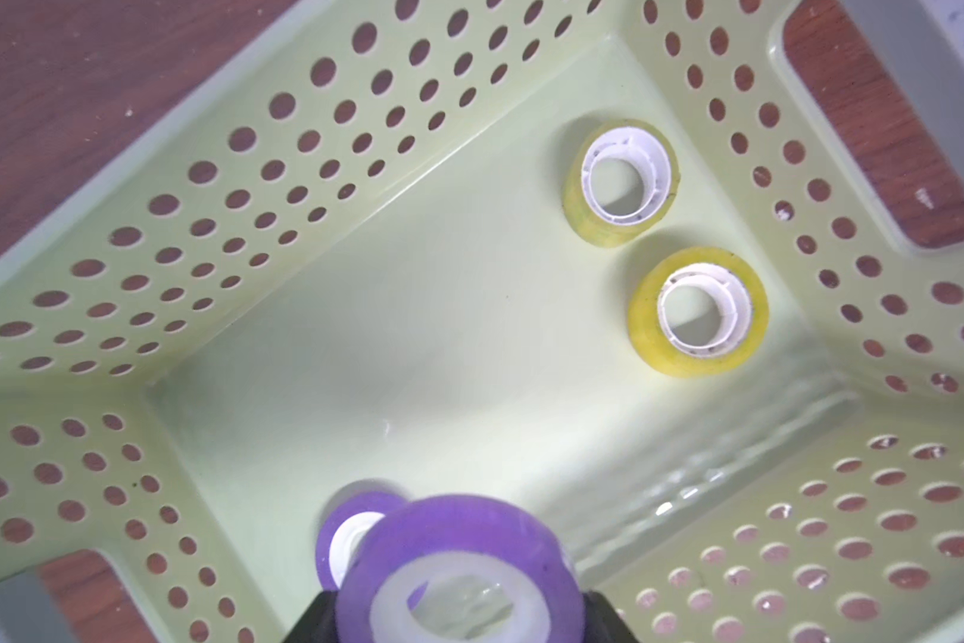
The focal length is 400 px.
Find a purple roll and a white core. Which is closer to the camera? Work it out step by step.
Purple roll: pixel (449, 537), depth ~ 7.6 cm
White core: pixel (704, 276), depth ~ 16.9 cm
Comparison: 7.6 < 16.9
Closer: purple roll
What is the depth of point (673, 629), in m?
0.14
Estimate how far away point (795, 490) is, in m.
0.16
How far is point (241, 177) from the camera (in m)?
0.13
